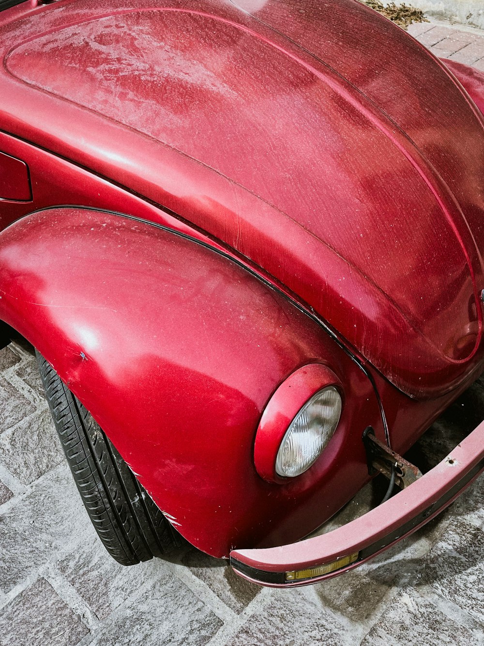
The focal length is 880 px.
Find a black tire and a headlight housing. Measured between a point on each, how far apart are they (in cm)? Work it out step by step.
Black tire: pixel (106, 480), depth ~ 170.1 cm
Headlight housing: pixel (297, 423), depth ~ 147.6 cm
Gap in the image plane ~ 38.2 cm
Depth gap = 170.1 - 147.6 = 22.5 cm
Total distance = sqrt(gap in the image plane**2 + depth gap**2) = sqrt(38.2**2 + 22.5**2) = 44.3 cm
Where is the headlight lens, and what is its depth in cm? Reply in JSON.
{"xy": [309, 433], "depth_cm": 149.9}
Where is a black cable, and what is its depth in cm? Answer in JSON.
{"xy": [390, 485], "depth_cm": 161.8}
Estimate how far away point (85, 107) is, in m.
1.705
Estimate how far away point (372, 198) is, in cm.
166.8
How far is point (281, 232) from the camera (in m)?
1.603
